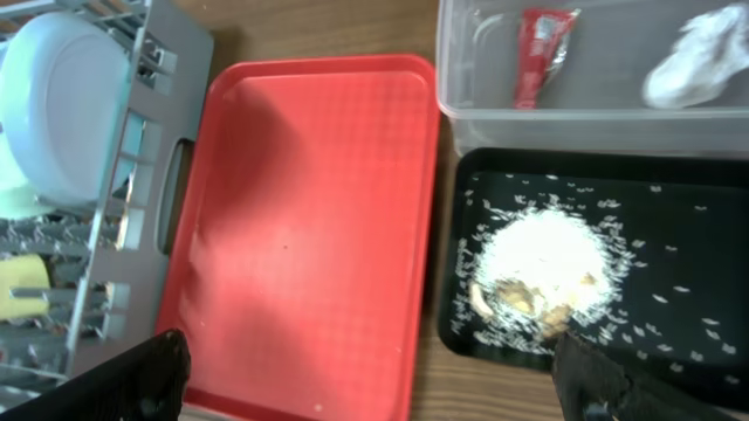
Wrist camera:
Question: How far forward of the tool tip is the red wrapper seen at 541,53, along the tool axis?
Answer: roughly 0.328 m

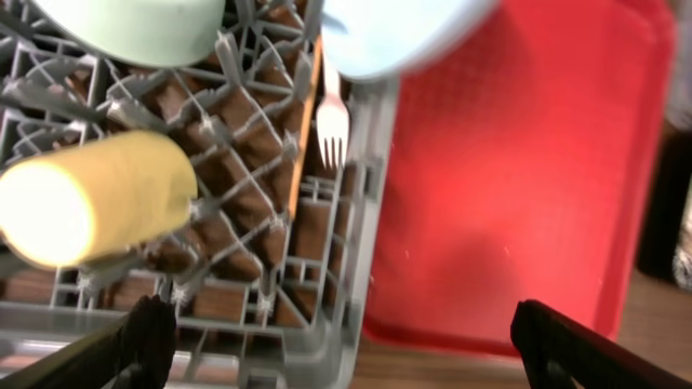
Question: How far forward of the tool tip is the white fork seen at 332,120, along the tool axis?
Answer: roughly 0.205 m

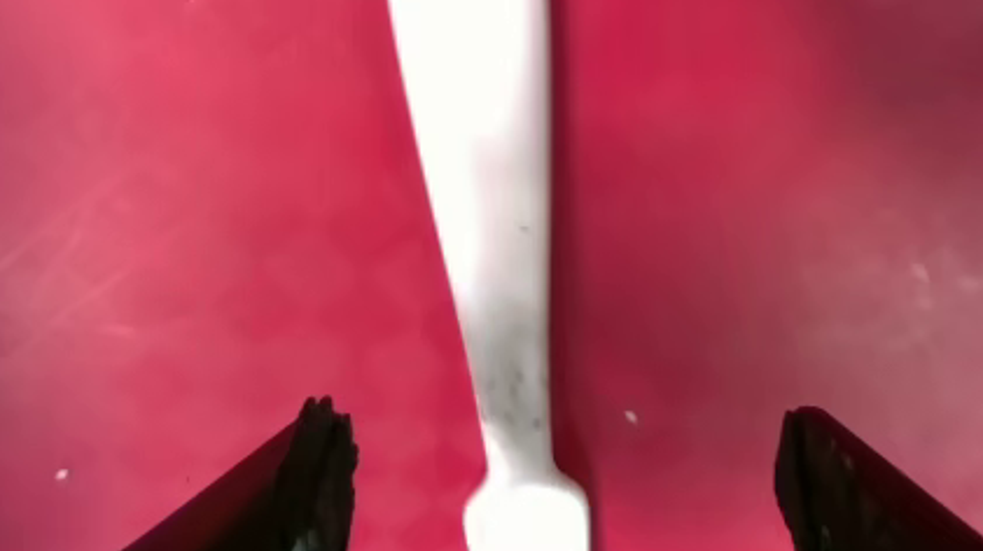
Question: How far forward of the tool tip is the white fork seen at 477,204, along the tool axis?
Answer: roughly 0.036 m

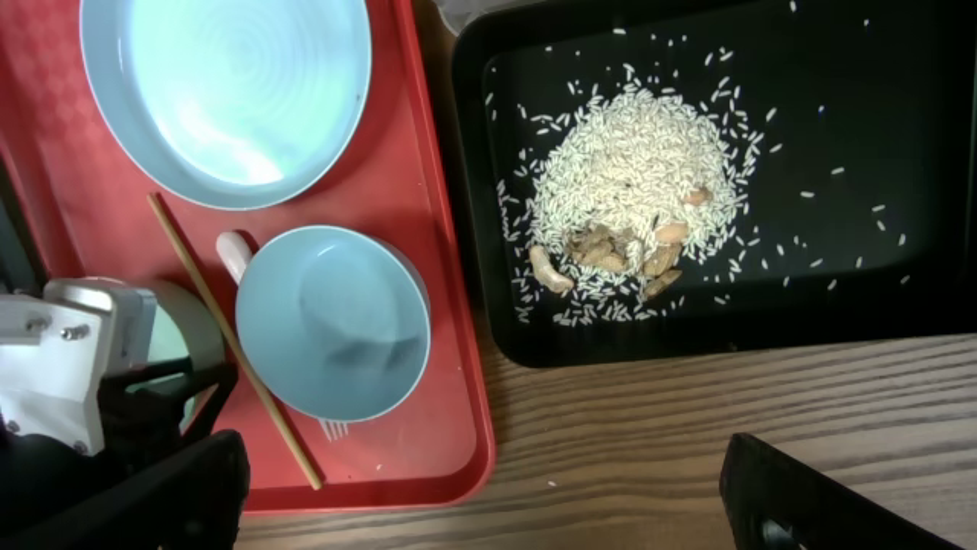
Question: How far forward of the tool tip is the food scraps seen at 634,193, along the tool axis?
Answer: roughly 0.198 m

